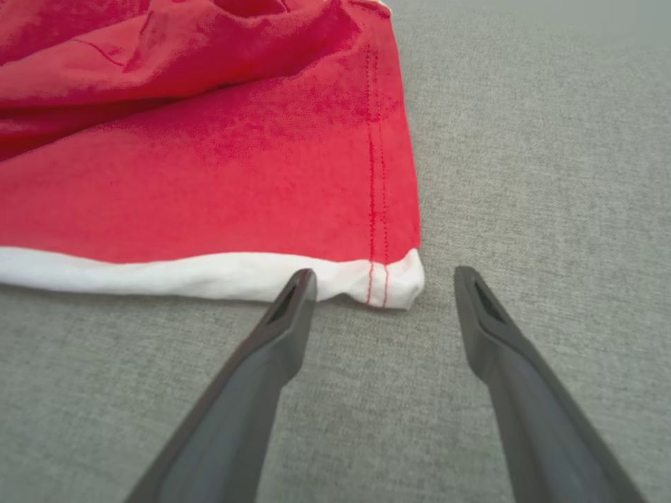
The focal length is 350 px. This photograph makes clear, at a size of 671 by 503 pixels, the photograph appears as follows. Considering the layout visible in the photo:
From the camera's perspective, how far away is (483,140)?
0.153 meters

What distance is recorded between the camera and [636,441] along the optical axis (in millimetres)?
87

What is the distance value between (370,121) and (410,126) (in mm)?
21

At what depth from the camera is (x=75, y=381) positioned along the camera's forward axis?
0.376ft

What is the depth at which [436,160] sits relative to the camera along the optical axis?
14.9 cm

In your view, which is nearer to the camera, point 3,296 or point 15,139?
point 3,296

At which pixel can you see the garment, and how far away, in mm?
(204,175), 147 mm

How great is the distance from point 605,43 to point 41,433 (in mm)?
347

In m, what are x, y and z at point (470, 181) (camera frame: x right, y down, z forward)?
(0.057, -0.030, 0.140)

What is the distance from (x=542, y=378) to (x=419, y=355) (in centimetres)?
4.4

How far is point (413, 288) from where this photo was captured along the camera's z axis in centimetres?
10.4

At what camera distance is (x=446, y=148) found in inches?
5.99

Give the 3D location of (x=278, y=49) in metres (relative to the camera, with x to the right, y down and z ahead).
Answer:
(-0.024, -0.085, 0.147)

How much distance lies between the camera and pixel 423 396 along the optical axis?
10.0 centimetres

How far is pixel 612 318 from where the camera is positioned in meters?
0.105

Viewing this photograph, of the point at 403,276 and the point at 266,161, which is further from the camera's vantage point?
the point at 266,161

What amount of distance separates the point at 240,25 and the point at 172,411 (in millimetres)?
136
